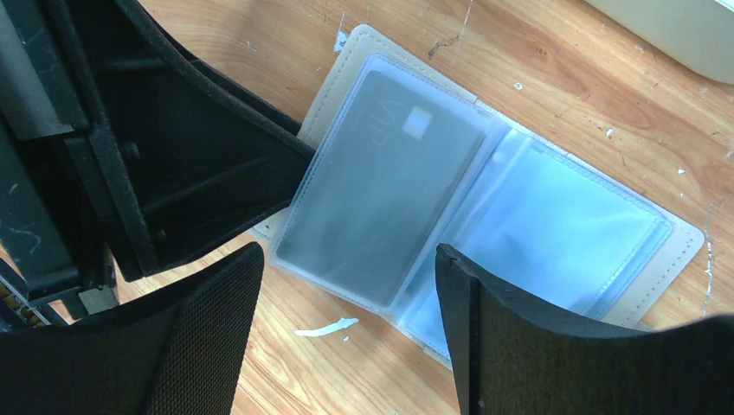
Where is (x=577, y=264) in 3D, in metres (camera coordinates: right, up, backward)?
(0.086, -0.024, -0.148)

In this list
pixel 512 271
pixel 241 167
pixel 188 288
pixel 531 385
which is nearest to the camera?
pixel 531 385

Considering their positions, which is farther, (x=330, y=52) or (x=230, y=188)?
(x=330, y=52)

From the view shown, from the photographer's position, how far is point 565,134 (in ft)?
0.49

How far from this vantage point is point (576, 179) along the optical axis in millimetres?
145

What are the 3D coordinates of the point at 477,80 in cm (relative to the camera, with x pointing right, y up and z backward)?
(4.9, 5.3, -15.8)

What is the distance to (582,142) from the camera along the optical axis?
15.0 centimetres

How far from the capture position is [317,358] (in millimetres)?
184

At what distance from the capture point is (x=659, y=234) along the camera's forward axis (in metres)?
0.14

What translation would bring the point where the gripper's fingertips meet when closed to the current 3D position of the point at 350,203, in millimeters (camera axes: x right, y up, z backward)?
(1, 20, -7)

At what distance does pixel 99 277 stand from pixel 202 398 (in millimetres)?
41

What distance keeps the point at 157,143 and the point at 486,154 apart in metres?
0.12

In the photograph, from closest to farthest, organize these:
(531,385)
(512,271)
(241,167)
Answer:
1. (531,385)
2. (241,167)
3. (512,271)

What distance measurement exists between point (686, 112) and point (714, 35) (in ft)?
0.12

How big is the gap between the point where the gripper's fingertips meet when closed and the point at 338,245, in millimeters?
12

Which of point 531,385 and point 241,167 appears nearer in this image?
point 531,385

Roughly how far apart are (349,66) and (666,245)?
0.474 feet

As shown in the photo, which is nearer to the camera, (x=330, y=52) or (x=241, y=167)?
(x=241, y=167)

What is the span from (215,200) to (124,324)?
0.07m

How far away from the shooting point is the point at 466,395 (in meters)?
0.10

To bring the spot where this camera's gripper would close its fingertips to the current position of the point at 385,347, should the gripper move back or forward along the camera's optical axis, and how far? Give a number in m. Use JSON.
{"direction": "forward", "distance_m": 0.026}

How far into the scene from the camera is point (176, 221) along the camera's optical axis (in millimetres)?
125

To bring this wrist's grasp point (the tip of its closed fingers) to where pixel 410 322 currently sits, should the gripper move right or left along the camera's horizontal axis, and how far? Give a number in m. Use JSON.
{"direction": "right", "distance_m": 0.027}

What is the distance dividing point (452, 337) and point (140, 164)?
0.361 feet

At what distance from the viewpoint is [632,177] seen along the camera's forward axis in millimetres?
146

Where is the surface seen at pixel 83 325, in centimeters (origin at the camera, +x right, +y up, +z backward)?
(-5.3, -2.3, -7.0)

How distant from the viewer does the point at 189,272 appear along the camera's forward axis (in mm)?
200
